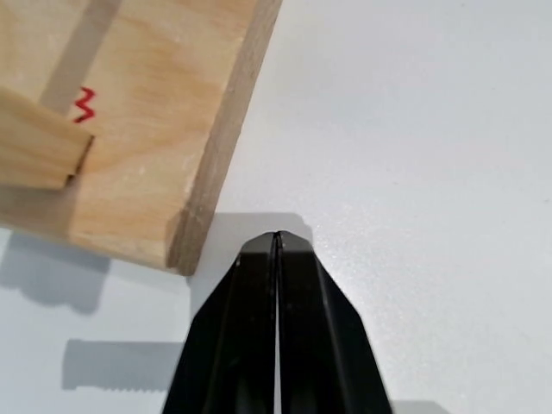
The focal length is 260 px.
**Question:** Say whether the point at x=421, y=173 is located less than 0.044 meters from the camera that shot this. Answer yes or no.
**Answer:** no

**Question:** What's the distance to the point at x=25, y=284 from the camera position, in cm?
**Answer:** 10.7

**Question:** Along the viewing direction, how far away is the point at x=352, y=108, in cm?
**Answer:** 11.6

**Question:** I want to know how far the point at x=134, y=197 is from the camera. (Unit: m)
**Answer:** 0.084

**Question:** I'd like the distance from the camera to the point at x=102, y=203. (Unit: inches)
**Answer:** 3.3

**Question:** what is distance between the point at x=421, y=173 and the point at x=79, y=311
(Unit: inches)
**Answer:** 5.9

